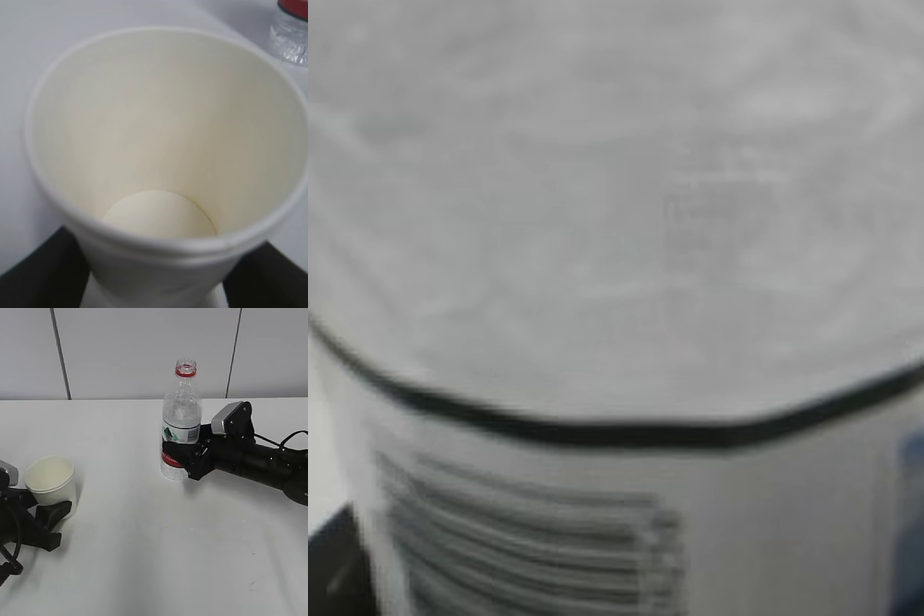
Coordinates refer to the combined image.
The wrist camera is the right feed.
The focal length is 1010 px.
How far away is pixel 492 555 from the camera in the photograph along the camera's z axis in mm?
66

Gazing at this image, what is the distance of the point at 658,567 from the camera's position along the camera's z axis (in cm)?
6.3

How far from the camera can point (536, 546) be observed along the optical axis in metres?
0.063

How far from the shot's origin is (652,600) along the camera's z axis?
0.064 meters

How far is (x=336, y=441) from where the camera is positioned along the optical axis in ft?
0.875

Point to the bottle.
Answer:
(672, 358)

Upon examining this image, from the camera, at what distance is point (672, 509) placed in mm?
61

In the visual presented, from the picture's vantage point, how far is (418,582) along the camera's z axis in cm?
7.4

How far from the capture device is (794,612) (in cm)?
6.7
